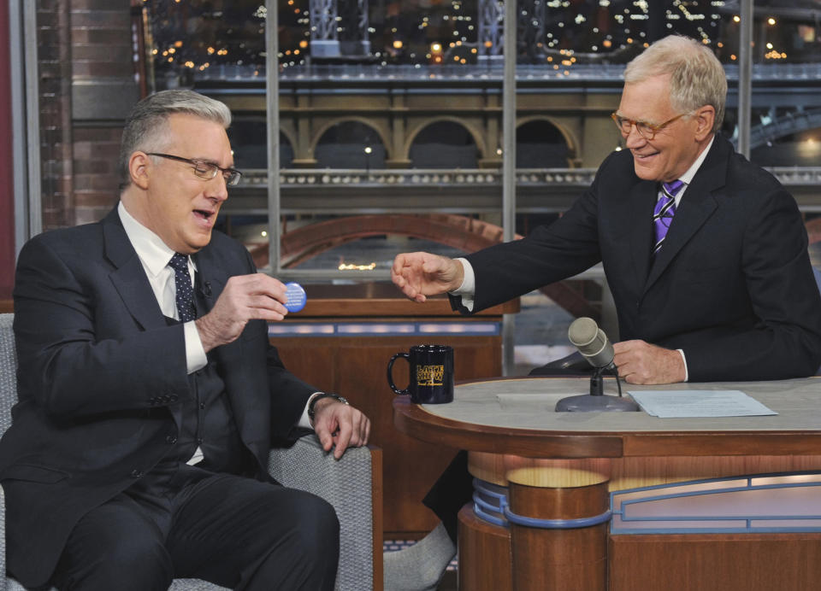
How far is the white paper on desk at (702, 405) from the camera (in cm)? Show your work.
Opposite edges: (628, 392), (776, 413)
True size parallel to the image plane ≈ 24.4 cm
Size in the image = sqrt((776 - 628)^2 + (413 - 392)^2) = 149 px
Focal length ≈ 2220 px
Distance from the camera = focal length * true size / size in the image = 2220 * 24.4 / 149 = 363.5 cm
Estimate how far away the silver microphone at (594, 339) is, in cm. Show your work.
Opposite edges: (573, 321), (611, 365)
True size parallel to the image plane ≈ 9.4 cm
Size in the image = sqrt((611 - 573)^2 + (365 - 321)^2) = 58 px
Distance from the camera = focal length * true size / size in the image = 2220 * 9.4 / 58 = 359.8 cm
